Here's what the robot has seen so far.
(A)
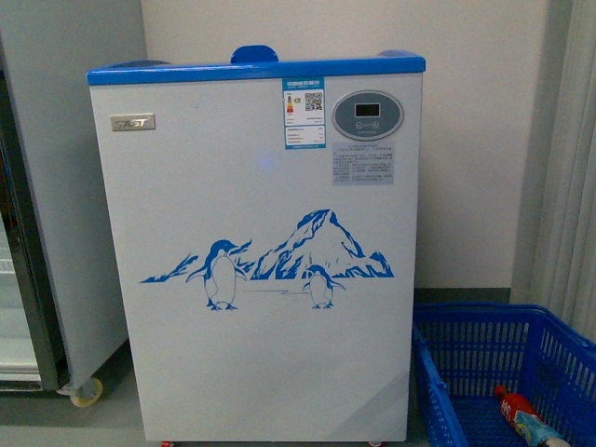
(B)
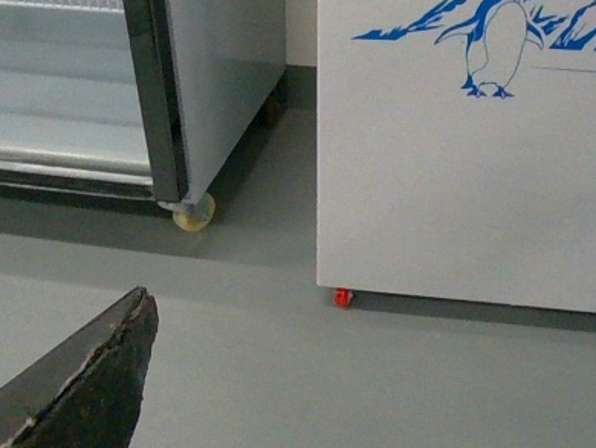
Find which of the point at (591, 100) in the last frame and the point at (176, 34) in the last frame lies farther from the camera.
Between the point at (591, 100) in the last frame and the point at (176, 34) in the last frame, the object deeper in the scene is the point at (176, 34) in the last frame.
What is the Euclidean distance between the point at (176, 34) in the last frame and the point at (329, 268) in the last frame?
Measured point to point, the point at (176, 34) in the last frame and the point at (329, 268) in the last frame are 33.6 centimeters apart.
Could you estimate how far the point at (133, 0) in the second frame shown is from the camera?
The point at (133, 0) in the second frame shown lies at roughly 66.7 centimeters from the camera.
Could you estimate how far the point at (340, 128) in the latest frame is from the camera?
The point at (340, 128) in the latest frame has a depth from the camera of 65.5 centimeters.
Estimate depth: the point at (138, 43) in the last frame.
Along the camera's viewing axis, the point at (138, 43) in the last frame is 69.7 centimeters out.
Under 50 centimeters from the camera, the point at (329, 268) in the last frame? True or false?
False
